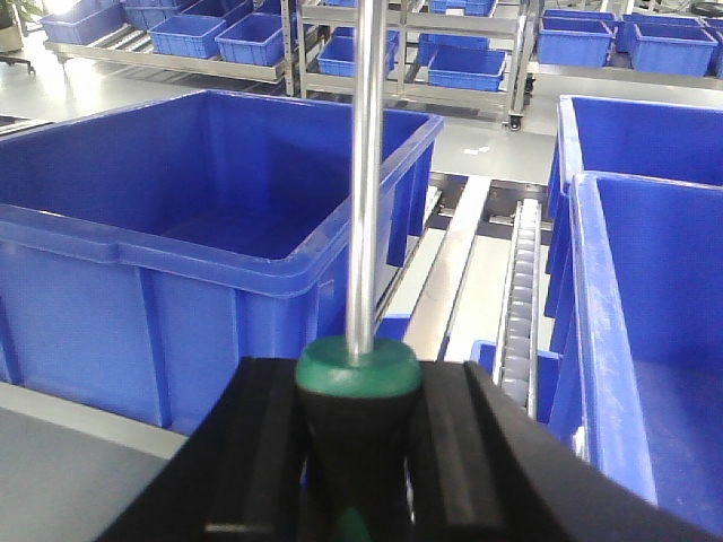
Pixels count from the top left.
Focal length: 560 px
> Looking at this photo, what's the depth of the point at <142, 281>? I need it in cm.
about 35.0 cm
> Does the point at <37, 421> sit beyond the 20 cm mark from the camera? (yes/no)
yes
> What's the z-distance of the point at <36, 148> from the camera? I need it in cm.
about 53.7 cm
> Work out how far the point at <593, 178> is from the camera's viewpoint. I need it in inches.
about 18.5 in
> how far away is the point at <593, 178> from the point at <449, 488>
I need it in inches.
about 17.4 in
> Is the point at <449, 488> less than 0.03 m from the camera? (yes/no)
no
